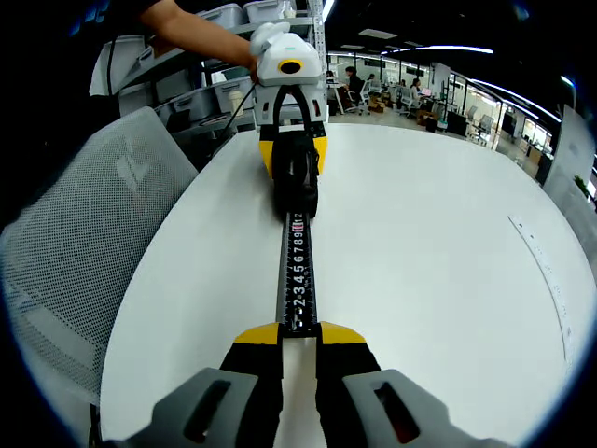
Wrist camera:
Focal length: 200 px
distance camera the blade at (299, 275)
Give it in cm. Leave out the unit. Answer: 14.5
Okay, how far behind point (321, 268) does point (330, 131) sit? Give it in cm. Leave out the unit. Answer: 29.2
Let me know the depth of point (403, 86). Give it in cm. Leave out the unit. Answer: 356.6
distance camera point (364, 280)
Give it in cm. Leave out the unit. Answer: 16.3
